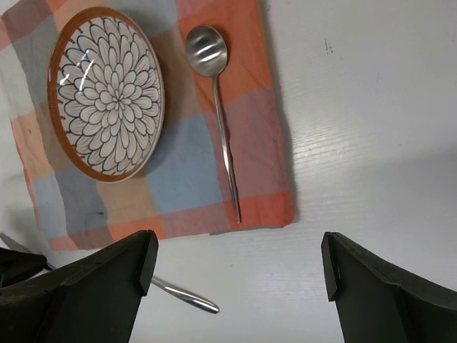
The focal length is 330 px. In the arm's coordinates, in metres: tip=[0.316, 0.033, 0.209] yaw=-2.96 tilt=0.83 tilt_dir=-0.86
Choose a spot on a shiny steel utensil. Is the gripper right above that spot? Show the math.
Shiny steel utensil: at (207, 53)
Where the gripper would land: (341, 185)
Offset right in the picture ≈ -0.138 m
Offset up in the picture ≈ 0.130 m
Picture right, in the arm's axes = (cos(yaw), sin(yaw)) = (cos(-2.96), sin(-2.96)) = (-0.984, -0.181)
Picture up, in the arm's axes = (-sin(yaw), cos(yaw)) = (0.181, -0.984)
Move = offset right × picture right + offset up × picture up = -0.138 × (-0.984, -0.181) + 0.130 × (0.181, -0.984) = (0.159, -0.103) m
Goal = tip + move = (0.316, 0.033) + (0.159, -0.103) = (0.475, -0.070) m
Length of the move = √(0.159² + (-0.103)²) = 0.189 m
Lined up (within 0.02 m)? 0.189 ≥ 0.02, so no
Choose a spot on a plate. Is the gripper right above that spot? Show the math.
Plate: at (106, 90)
Where the gripper would land: (341, 185)
Offset right in the picture ≈ -0.305 m
Offset up in the picture ≈ 0.106 m
Picture right, in the arm's axes = (cos(yaw), sin(yaw)) = (cos(-2.96), sin(-2.96)) = (-0.984, -0.181)
Picture up, in the arm's axes = (-sin(yaw), cos(yaw)) = (0.181, -0.984)
Move = offset right × picture right + offset up × picture up = -0.305 × (-0.984, -0.181) + 0.106 × (0.181, -0.984) = (0.319, -0.049) m
Goal = tip + move = (0.316, 0.033) + (0.319, -0.049) = (0.635, -0.016) m
Length of the move = √(0.319² + (-0.049)²) = 0.323 m
Lined up (within 0.02 m)? 0.323 ≥ 0.02, so no
